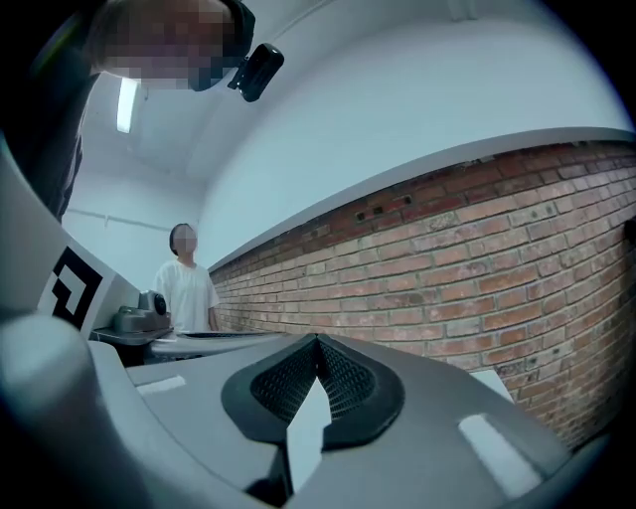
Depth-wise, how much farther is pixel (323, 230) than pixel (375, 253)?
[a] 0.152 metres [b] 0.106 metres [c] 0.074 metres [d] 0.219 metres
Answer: a
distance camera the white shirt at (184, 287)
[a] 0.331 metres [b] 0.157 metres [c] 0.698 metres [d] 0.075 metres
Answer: c
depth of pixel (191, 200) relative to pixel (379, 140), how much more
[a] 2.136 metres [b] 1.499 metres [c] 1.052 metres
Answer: b
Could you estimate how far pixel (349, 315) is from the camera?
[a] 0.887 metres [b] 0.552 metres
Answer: b
